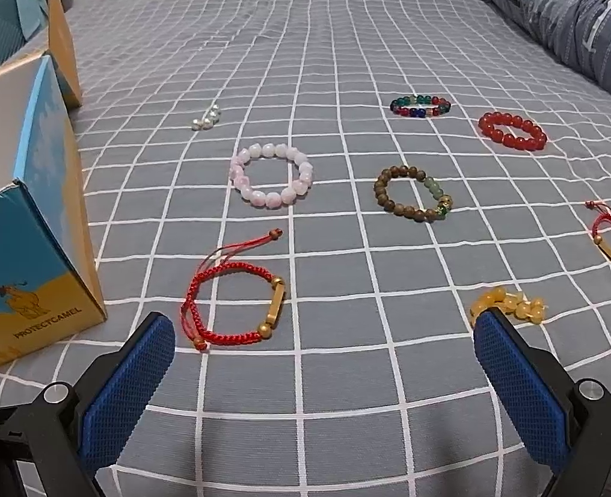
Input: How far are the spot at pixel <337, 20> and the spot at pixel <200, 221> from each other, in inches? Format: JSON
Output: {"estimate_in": 26.8}
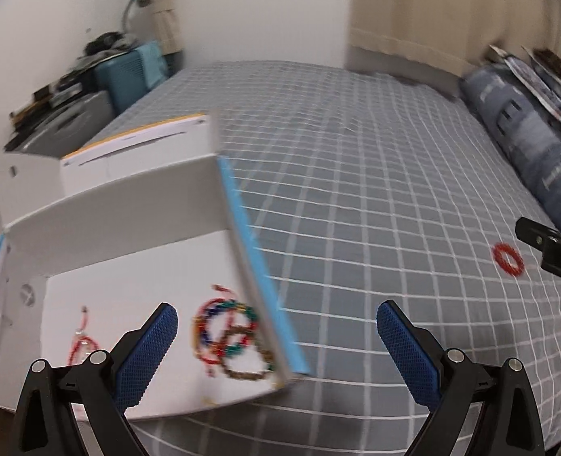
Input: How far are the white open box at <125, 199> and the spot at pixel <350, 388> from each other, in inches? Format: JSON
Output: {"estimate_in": 12.5}
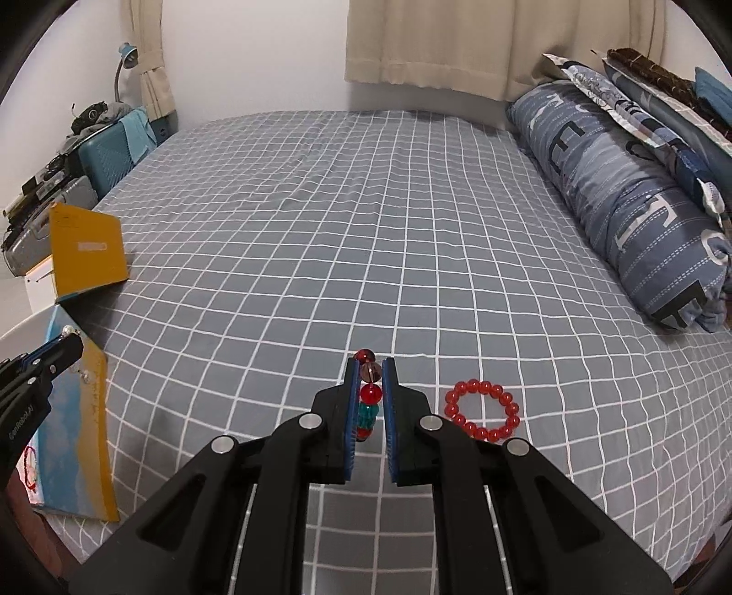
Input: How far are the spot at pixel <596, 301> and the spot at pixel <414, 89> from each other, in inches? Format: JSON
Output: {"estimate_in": 35.5}
